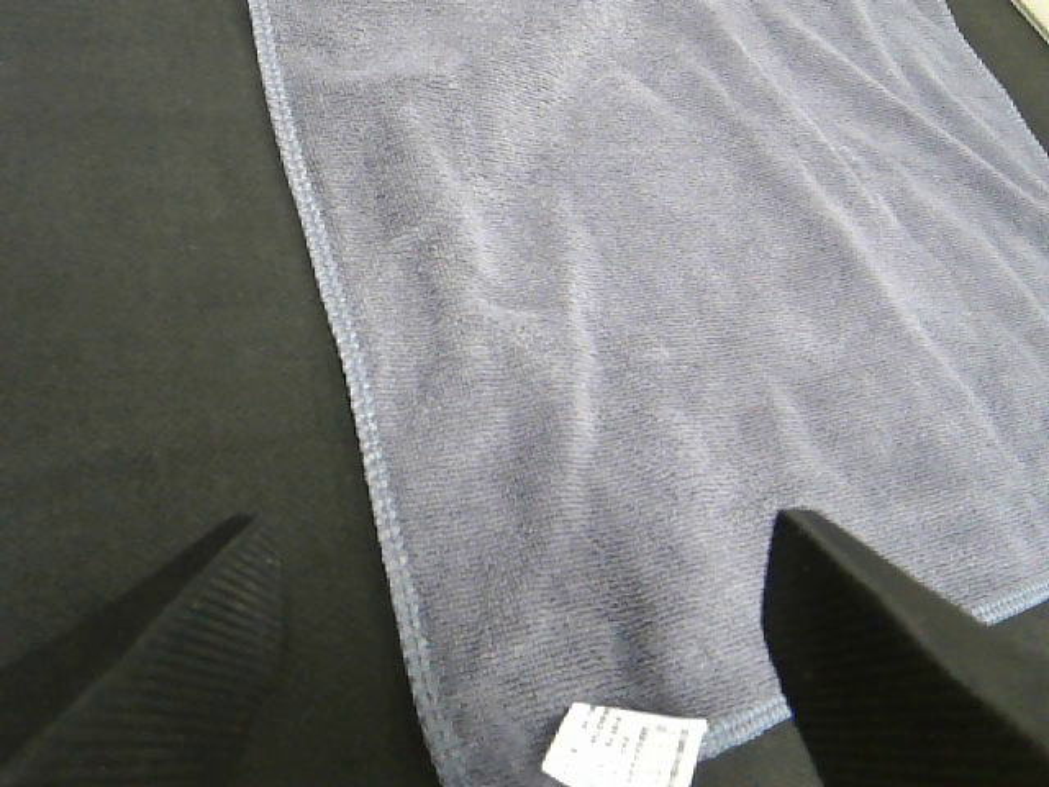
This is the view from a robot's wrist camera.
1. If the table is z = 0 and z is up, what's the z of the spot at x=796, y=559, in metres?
0.084 meters
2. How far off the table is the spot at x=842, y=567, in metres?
0.093 meters
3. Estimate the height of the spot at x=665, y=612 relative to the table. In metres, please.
0.000 meters
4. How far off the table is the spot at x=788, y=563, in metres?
0.081 meters
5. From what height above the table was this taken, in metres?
0.169 meters
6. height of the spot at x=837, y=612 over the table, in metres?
0.090 meters
